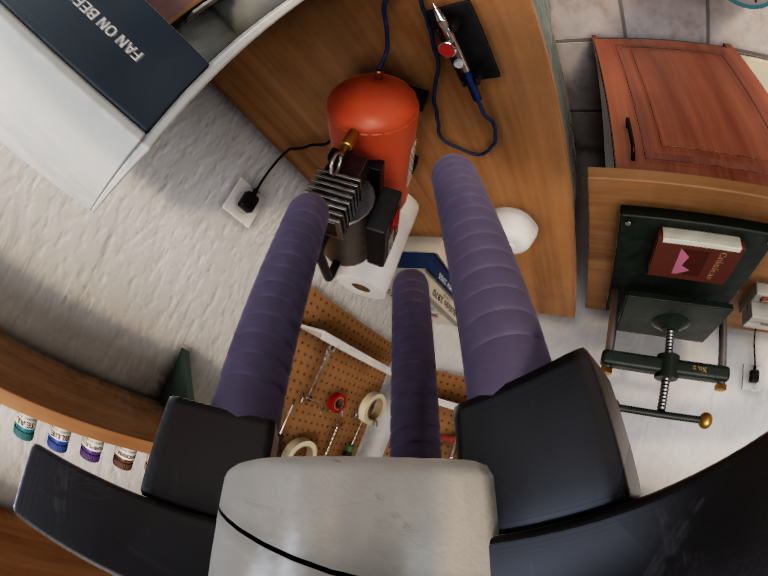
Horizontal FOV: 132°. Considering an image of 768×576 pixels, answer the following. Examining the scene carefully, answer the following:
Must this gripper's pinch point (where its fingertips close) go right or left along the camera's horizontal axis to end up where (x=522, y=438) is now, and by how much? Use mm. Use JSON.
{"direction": "right", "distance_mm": 17}

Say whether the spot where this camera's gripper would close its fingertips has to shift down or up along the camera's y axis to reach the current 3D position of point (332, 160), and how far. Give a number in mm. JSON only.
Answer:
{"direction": "up", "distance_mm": 117}

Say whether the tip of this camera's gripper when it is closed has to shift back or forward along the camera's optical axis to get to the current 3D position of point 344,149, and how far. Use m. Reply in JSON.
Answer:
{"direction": "forward", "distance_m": 0.242}

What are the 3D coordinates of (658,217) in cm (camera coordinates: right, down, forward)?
(53.2, -13.7, 48.4)

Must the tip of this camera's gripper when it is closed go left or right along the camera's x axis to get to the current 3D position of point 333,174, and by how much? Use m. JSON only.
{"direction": "left", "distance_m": 0.063}

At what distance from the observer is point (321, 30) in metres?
0.39

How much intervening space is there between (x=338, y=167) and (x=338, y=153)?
2.4 centimetres

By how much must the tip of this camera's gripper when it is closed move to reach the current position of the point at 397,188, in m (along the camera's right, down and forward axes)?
(0.019, -0.132, 0.388)

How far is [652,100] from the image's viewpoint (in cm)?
53.3

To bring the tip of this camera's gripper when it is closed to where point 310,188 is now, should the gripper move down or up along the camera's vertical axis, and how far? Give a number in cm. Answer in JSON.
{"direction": "up", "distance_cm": 9.4}

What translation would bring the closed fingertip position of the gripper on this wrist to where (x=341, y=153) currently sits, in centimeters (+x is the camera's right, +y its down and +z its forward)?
(-5.4, -13.1, 23.7)

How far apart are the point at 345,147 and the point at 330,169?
4.0cm

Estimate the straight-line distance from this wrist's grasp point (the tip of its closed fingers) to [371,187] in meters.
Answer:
0.33

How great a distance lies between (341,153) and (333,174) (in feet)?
0.09

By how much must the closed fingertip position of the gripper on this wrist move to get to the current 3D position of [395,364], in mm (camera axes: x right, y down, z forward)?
(1, 57, -19)

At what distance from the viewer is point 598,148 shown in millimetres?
1219

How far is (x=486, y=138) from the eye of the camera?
497mm

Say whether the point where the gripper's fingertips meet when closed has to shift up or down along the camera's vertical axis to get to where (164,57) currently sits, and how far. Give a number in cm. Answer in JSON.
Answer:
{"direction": "up", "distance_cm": 7.5}

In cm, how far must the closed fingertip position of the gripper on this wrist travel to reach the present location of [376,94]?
32.5

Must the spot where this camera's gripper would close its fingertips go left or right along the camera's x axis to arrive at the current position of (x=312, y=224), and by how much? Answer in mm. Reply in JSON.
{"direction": "left", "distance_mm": 27}
